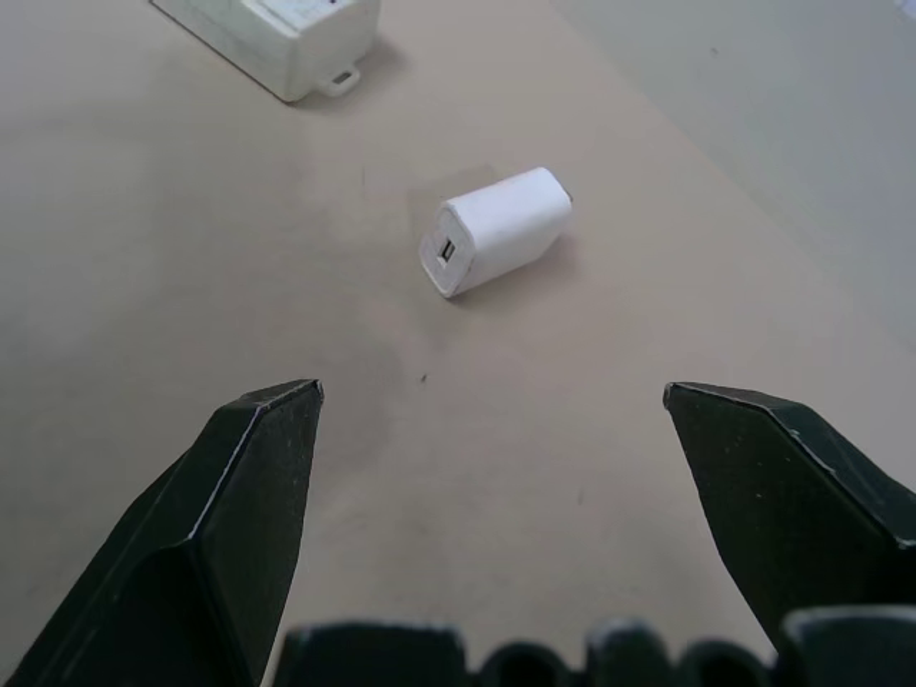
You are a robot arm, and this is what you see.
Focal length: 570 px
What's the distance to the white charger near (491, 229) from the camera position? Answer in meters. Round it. About 0.19 m
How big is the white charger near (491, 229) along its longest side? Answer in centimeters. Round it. About 6 cm
